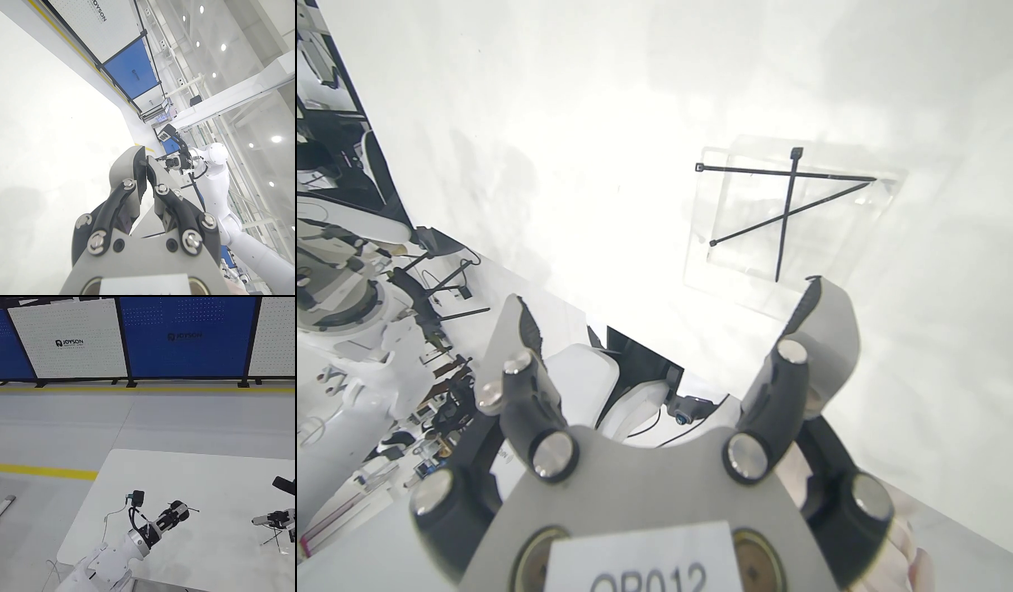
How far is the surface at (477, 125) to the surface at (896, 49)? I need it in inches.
14.8 in
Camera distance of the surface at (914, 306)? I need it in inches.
6.1 in
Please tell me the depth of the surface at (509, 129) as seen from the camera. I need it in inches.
10.6 in
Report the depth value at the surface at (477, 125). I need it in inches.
11.5 in
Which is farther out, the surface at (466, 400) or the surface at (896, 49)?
the surface at (466, 400)
